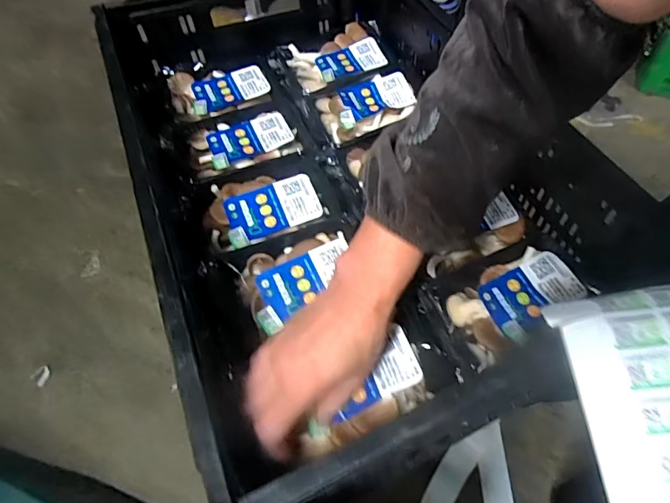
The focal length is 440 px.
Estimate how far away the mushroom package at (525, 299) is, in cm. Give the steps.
Edges: (460, 333), (565, 263)
Actual size ≈ 13.0 cm
Apparent size = √((565 − 460)² + (333 − 263)²) = 126 px
Distance = focal length × actual size / apparent size = 440 × 13.0 / 126 = 45.4 cm
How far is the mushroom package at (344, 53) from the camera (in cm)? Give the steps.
Edges: (292, 71), (377, 41)
Actual size ≈ 13.8 cm
Apparent size = √((377 − 292)² + (71 − 41)²) = 90 px
Distance = focal length × actual size / apparent size = 440 × 13.8 / 90 = 67.5 cm
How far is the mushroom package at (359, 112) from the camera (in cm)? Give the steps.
Edges: (322, 123), (412, 87)
Actual size ≈ 13.4 cm
Apparent size = √((412 − 322)² + (123 − 87)²) = 97 px
Distance = focal length × actual size / apparent size = 440 × 13.4 / 97 = 60.8 cm
